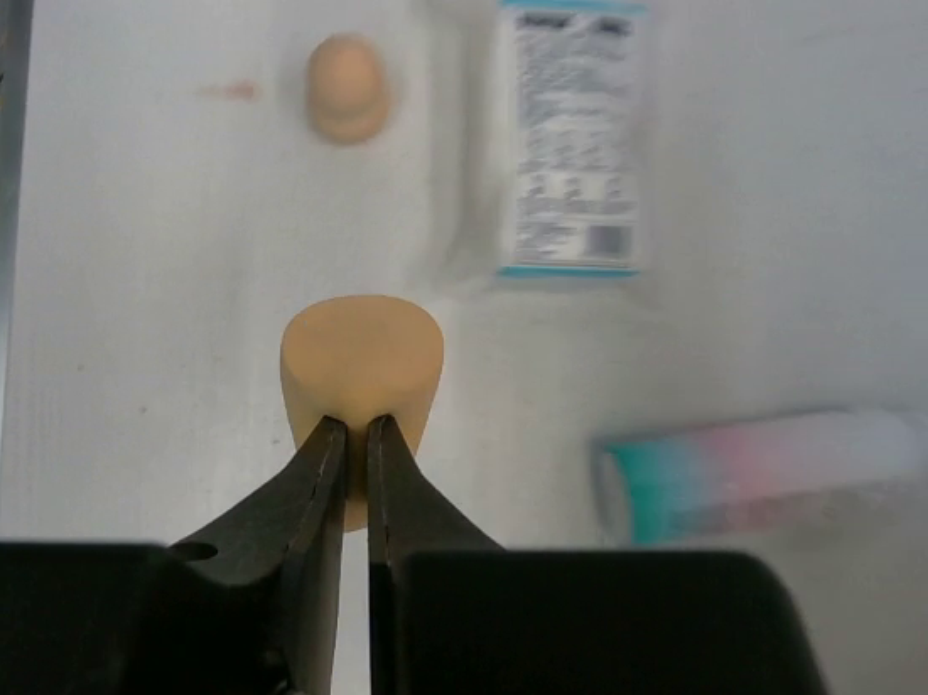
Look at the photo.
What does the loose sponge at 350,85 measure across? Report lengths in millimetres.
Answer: 38 mm, roughly.
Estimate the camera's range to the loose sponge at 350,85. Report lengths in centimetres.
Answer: I'd say 27.8 cm.
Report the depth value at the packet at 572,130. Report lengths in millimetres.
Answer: 272 mm or so.
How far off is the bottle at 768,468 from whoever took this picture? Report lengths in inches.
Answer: About 10.5 in.
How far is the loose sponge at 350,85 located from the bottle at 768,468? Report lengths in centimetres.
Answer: Roughly 23.5 cm.
